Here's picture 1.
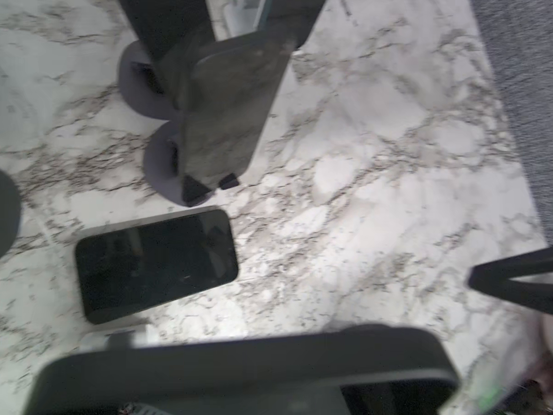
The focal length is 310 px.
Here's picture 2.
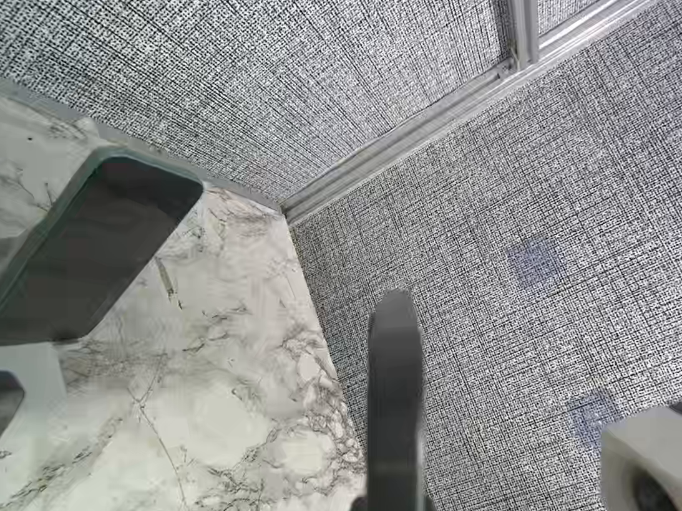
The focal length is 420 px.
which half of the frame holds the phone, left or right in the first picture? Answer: left
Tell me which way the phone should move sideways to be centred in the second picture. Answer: right
